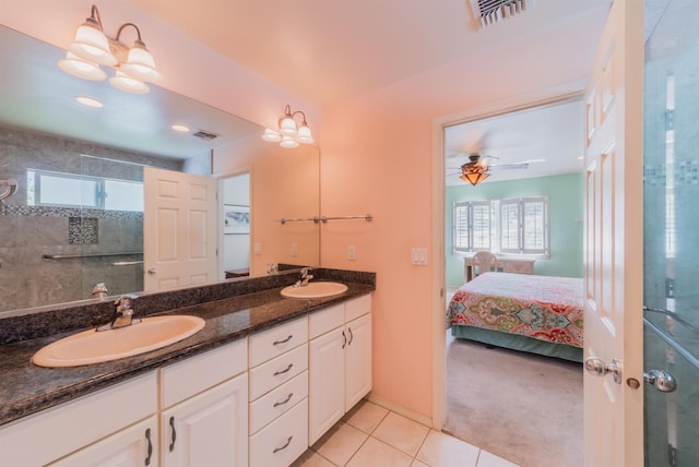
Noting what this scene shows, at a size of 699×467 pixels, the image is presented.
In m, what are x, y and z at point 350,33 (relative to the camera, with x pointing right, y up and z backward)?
(0.00, 1.11, -1.48)

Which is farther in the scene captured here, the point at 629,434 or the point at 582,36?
the point at 582,36

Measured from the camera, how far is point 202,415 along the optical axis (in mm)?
1011

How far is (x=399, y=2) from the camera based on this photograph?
129 cm

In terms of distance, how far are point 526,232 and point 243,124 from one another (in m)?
5.71

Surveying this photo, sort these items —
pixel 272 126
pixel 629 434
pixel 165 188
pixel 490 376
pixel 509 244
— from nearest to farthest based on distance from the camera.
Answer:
pixel 629 434 < pixel 165 188 < pixel 272 126 < pixel 490 376 < pixel 509 244

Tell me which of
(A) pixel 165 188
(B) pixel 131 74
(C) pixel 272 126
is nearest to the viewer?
(B) pixel 131 74

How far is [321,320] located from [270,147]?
52.9 inches

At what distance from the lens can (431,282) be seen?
5.90 feet

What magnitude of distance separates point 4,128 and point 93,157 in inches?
10.3

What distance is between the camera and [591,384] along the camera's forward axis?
1215 millimetres

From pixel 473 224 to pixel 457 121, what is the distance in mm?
4853

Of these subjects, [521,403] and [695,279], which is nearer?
[695,279]

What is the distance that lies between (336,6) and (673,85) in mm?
1447

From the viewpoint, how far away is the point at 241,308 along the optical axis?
57.6 inches

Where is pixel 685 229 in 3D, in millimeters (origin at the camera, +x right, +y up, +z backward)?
(1253, 14, -997)

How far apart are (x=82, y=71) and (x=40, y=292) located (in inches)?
37.5

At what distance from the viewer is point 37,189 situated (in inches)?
43.0

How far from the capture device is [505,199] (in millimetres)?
5645

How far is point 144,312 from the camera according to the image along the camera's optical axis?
1.31m

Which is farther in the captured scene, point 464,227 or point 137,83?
point 464,227

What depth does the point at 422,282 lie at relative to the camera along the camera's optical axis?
184cm

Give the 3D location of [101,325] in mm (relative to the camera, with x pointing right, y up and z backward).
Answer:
(-1079, -401, -1159)
